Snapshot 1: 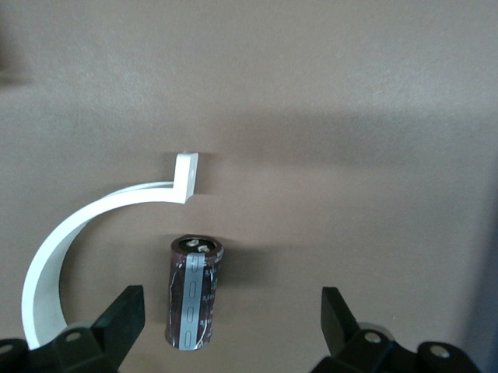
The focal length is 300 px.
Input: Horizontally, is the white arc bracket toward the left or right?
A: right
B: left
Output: B
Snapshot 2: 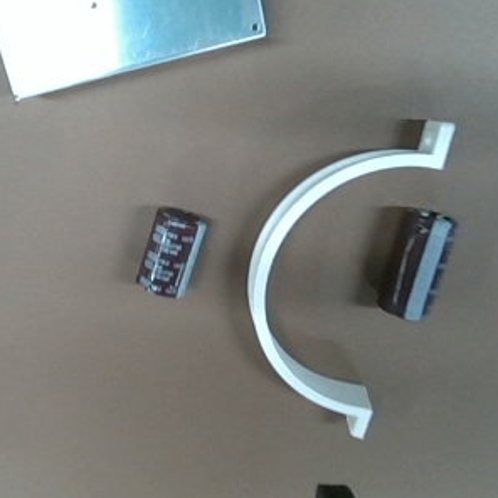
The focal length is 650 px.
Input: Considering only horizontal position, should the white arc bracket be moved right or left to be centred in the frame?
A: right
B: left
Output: B
